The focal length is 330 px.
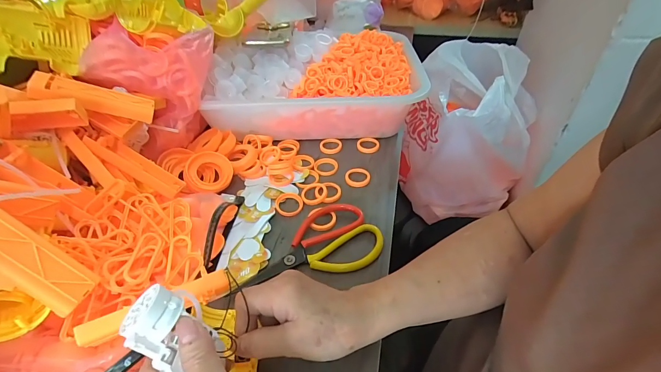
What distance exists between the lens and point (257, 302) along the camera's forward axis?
0.25 metres

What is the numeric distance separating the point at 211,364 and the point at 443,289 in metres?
0.18

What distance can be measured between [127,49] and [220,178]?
0.18 m

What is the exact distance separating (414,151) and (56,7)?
0.61m

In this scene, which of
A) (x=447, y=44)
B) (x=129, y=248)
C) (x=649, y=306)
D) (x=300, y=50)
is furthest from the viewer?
(x=447, y=44)

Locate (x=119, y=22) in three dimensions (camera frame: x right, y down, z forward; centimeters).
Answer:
(-25.9, -20.0, 40.6)

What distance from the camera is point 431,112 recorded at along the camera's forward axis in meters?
0.64

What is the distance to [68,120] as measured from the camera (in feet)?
1.11

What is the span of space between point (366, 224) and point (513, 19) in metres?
0.85

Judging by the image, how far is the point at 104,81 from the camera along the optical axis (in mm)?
402

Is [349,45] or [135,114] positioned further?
[349,45]

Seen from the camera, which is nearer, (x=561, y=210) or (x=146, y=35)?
(x=561, y=210)

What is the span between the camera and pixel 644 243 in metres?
0.16

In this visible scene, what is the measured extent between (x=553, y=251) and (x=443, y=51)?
1.706 feet

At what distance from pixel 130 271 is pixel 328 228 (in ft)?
0.68

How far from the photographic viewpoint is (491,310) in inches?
11.74

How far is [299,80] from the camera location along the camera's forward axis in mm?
535

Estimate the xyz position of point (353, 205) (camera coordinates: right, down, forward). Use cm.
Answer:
(2.9, 2.5, 41.9)

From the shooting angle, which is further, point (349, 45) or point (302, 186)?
point (349, 45)

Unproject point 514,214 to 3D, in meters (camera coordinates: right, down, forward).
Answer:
(0.171, 0.026, 0.307)

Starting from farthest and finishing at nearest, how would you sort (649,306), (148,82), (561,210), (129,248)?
(148,82)
(129,248)
(561,210)
(649,306)

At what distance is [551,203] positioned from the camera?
26.2 cm

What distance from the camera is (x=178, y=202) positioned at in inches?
14.28
